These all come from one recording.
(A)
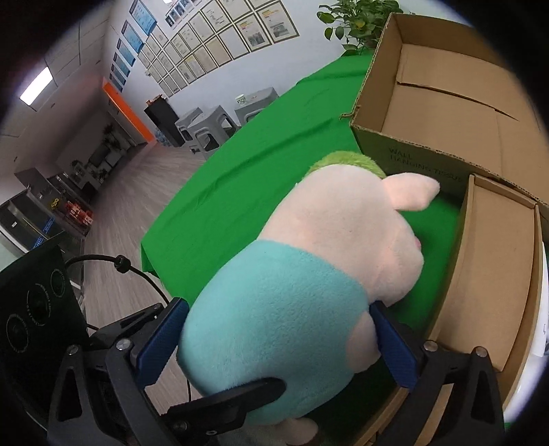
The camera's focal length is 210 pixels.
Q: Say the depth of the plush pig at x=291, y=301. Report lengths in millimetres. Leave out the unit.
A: 79
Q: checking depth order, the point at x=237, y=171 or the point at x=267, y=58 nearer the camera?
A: point at x=237, y=171
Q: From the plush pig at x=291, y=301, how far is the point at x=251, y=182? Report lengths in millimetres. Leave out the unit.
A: 280
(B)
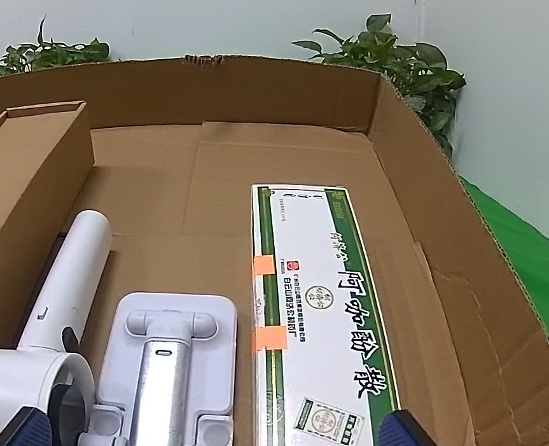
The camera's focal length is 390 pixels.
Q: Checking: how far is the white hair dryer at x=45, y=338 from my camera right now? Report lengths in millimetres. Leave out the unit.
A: 147
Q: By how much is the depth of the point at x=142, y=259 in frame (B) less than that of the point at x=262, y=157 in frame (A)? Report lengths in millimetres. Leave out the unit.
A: 117
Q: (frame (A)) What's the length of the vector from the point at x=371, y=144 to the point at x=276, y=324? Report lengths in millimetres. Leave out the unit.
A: 219
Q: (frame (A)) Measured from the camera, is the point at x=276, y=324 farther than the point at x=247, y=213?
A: No.
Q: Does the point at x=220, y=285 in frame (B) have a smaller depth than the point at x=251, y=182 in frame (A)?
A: Yes.
